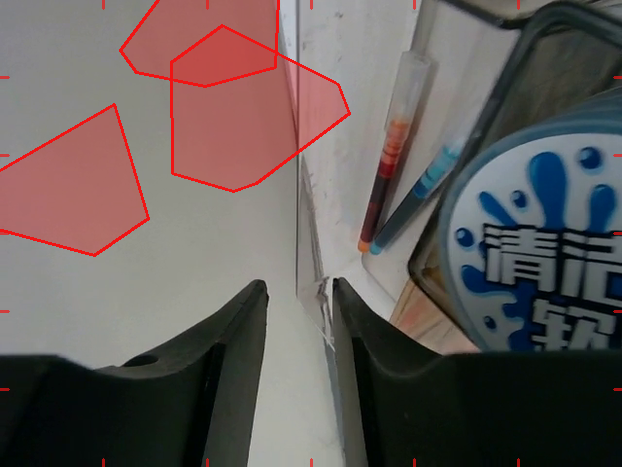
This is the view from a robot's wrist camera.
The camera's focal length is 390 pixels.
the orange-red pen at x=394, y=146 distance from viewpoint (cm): 19.6
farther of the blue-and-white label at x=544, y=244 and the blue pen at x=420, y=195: blue pen
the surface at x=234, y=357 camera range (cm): 8.2
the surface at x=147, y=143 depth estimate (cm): 27.7
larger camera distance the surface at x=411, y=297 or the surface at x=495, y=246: surface at x=411, y=297
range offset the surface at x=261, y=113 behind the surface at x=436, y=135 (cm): 13.6
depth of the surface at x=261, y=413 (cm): 51.3
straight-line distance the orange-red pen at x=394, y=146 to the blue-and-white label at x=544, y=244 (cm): 13.3
